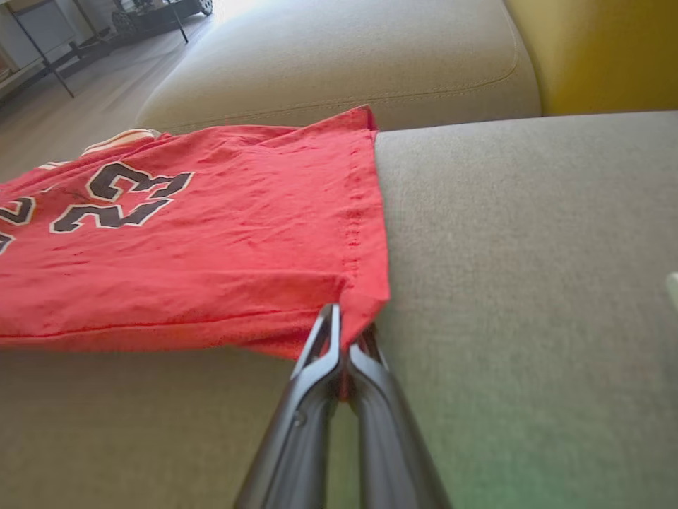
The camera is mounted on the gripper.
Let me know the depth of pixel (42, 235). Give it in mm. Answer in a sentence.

Measured from the camera, pixel (42, 235) is 210 mm away.

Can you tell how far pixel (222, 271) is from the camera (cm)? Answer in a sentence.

From where the picture was taken, pixel (222, 271) is about 15.7 cm away.

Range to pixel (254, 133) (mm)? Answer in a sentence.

The distance from the camera to pixel (254, 133) is 273 mm.

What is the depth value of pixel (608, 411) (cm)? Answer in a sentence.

Pixel (608, 411) sits 10.5 cm from the camera.

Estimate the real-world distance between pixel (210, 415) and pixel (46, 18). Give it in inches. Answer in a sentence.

The 3D distance between pixel (210, 415) and pixel (46, 18) comes to 117.4 in.

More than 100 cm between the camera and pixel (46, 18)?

Yes

